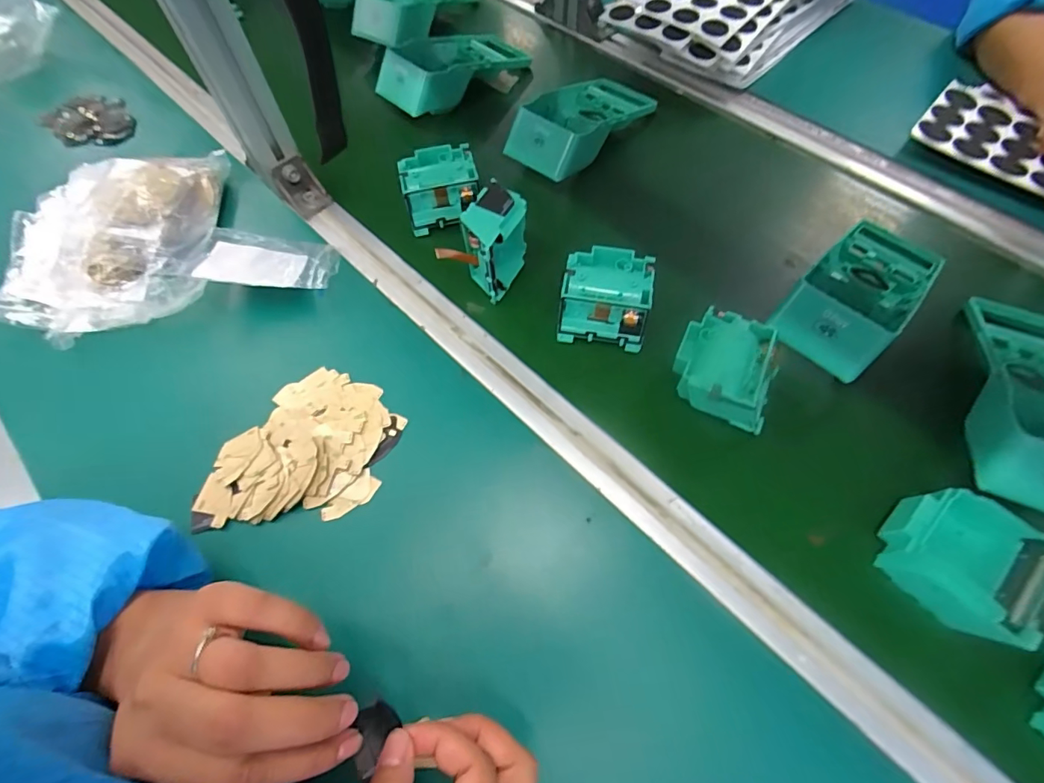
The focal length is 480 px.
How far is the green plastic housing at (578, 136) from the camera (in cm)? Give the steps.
Edge pixels: (503, 152), (656, 102)
True span ≈ 17.4 cm
Span in pixels = √((656 − 503)² + (152 − 102)²) = 161 px
Depth = focal length × true span / span in pixels = 480 × 17.4 / 161 = 51.9 cm
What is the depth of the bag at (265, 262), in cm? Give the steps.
Edge pixels: (207, 252), (336, 273)
True span ≈ 11.9 cm
Span in pixels = √((336 − 207)² + (273 − 252)²) = 131 px
Depth = focal length × true span / span in pixels = 480 × 11.9 / 131 = 43.6 cm
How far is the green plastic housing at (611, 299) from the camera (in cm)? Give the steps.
Edge pixels: (614, 247), (599, 340)
True span ≈ 8.2 cm
Span in pixels = √((614 − 599)² + (340 − 247)²) = 94 px
Depth = focal length × true span / span in pixels = 480 × 8.2 / 94 = 41.9 cm
